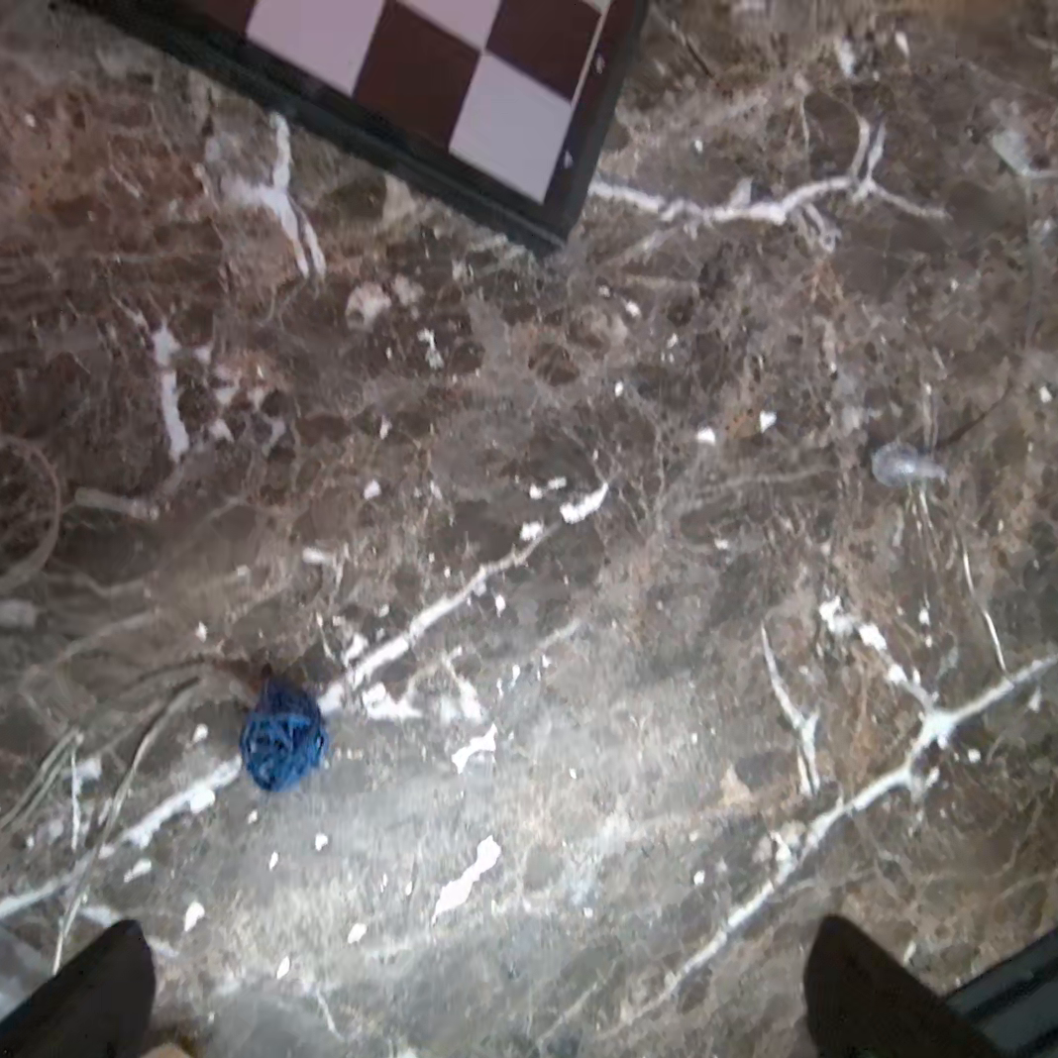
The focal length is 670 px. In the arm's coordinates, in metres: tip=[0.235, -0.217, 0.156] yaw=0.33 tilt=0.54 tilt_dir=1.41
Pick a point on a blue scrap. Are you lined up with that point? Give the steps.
Blue scrap: at (283, 736)
Where the gripper would land: (365, 733)
Error right in the picture ≈ -0.026 m
Error up in the picture ≈ 0.007 m
Picture right, in the arm's axes = (cos(yaw), sin(yaw)) = (cos(0.33), sin(0.33)) = (0.946, 0.324)
Picture up, in the arm's axes = (-sin(yaw), cos(yaw)) = (-0.324, 0.946)
Move = error right · picture right + error up · picture up = -0.026 · (0.946, 0.324) + 0.007 · (-0.324, 0.946) = (-0.027, -0.002) m
New position = tip + move = (0.235, -0.217) + (-0.027, -0.002) = (0.208, -0.219) m
Distance to move = √((-0.027)² + (-0.002)²) = 0.027 m
Lined up (within 0.02 m)? 0.027 ≥ 0.02, so no
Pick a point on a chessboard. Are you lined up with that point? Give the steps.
Chessboard: at (468, 92)
Where the gripper would land: (365, 733)
Error right in the picture ≈ 0.030 m
Error up in the picture ≈ 0.193 m
Picture right, in the arm's axes = (cos(yaw), sin(yaw)) = (cos(0.33), sin(0.33)) = (0.946, 0.324)
Picture up, in the arm's axes = (-sin(yaw), cos(yaw)) = (-0.324, 0.946)
Move = error right · picture right + error up · picture up = 0.030 · (0.946, 0.324) + 0.193 · (-0.324, 0.946) = (-0.034, 0.192) m
New position = tip + move = (0.235, -0.217) + (-0.034, 0.192) = (0.201, -0.025) m
Distance to move = √((-0.034)² + 0.192²) = 0.195 m
Lined up (within 0.02 m)? 0.195 ≥ 0.02, so no
